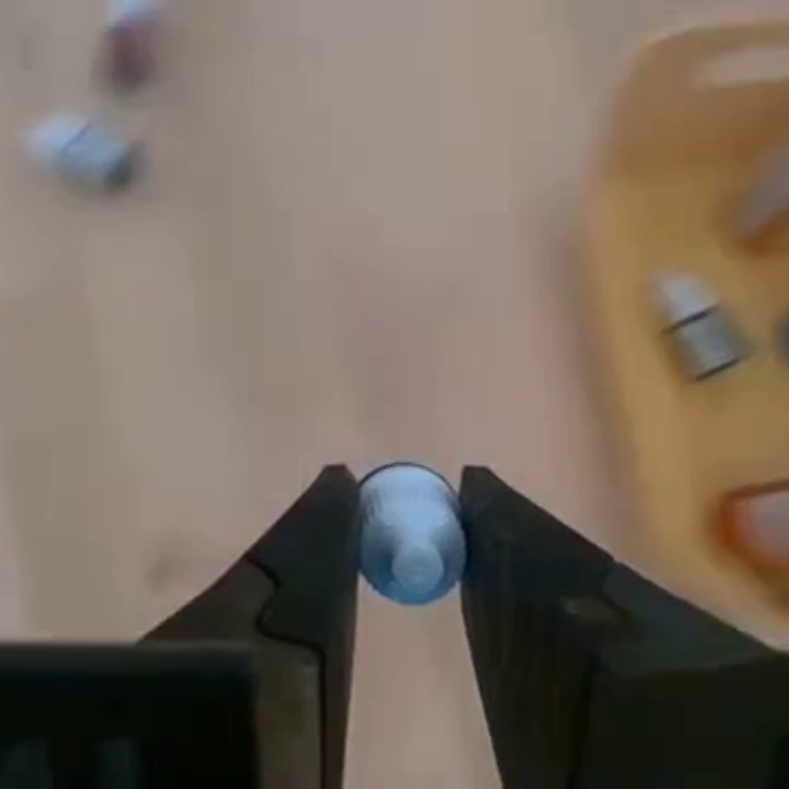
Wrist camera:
| the small white-capped vial at (73, 143) tip-to-tip length (cm) | 5 |
| distance camera to the small white-capped vial at (73, 143) (cm) | 30 |
